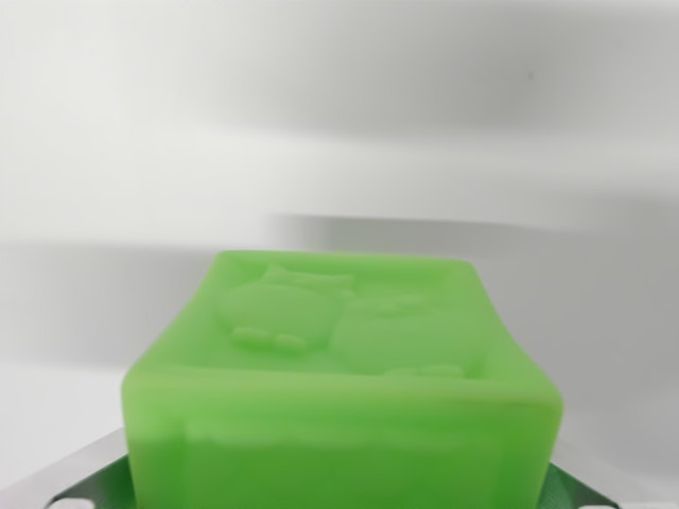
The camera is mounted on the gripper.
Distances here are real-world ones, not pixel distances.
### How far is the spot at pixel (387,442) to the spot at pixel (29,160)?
Approx. 12.4 cm

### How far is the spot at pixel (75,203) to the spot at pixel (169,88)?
Approx. 4.1 cm

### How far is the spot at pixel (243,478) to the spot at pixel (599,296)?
Approx. 11.6 cm

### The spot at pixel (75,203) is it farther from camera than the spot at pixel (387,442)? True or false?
True

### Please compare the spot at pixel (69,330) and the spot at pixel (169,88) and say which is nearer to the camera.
The spot at pixel (169,88)

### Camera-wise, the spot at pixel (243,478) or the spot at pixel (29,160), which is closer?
The spot at pixel (243,478)

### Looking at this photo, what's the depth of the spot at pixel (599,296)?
Approx. 15.2 cm

